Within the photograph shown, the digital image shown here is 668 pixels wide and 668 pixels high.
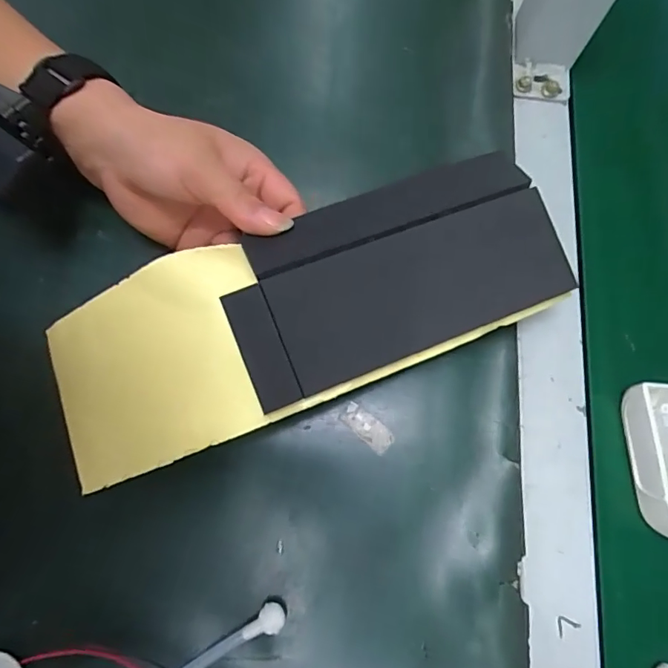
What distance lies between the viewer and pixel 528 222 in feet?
0.85

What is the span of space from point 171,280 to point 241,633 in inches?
7.17

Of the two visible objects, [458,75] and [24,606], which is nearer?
[24,606]

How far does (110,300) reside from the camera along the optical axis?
10.31 inches

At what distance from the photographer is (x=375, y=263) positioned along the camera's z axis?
0.24 metres

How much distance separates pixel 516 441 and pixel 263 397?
0.15m

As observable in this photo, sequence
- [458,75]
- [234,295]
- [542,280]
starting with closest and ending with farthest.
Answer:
1. [234,295]
2. [542,280]
3. [458,75]

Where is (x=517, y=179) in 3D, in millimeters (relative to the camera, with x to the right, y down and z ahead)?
(100, -84, 265)

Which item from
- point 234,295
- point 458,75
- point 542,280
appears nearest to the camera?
point 234,295

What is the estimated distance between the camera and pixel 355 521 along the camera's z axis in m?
0.27

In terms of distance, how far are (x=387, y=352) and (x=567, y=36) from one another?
0.25 meters

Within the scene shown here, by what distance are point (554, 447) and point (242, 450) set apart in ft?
0.59

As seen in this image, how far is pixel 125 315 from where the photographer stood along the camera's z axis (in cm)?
26.0

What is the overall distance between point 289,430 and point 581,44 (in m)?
0.31

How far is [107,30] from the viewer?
1.381 feet

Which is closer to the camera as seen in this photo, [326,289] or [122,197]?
[326,289]

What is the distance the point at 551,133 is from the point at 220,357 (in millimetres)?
273

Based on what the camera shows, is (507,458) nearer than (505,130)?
Yes

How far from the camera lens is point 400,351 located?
243 mm

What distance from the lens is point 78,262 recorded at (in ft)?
0.98

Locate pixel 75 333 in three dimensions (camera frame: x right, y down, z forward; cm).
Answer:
(-14.7, 0.0, 27.5)

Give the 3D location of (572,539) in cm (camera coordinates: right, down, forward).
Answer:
(13.2, 11.4, 26.9)

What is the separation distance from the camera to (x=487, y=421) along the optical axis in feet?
0.92
